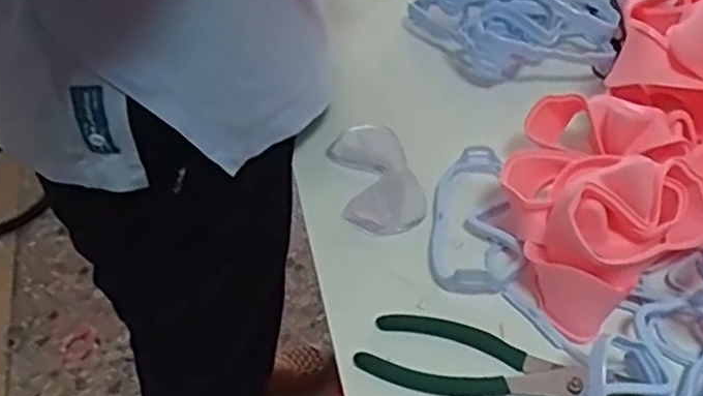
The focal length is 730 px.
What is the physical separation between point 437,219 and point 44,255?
142.8cm

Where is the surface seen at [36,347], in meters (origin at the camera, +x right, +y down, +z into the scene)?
(-0.647, 0.312, 1.548)

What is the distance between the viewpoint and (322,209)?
63.7 cm

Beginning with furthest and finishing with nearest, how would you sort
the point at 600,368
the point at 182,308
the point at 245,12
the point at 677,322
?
the point at 182,308 > the point at 245,12 > the point at 677,322 > the point at 600,368

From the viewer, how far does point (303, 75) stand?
66.1cm

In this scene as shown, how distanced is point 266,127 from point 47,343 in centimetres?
111.8

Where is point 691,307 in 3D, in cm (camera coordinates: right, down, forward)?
(25.2, 8.1, 51.6)

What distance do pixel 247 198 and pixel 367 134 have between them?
0.14m

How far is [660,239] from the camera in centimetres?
55.8

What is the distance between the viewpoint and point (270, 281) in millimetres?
765

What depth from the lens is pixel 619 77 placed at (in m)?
0.68

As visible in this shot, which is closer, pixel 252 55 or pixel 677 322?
pixel 677 322

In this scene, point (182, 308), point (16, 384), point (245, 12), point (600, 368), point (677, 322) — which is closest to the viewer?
point (600, 368)

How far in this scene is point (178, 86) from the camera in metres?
0.57

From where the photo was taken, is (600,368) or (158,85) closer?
(600,368)

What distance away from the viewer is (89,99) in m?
0.57

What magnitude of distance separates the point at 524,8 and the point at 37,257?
1399 millimetres

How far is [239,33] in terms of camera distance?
0.59m

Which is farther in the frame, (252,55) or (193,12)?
(252,55)

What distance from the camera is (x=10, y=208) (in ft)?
6.11

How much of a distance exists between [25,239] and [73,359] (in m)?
0.41

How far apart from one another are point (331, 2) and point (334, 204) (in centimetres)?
37.8

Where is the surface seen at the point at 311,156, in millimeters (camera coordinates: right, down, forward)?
(-37, -39, 710)
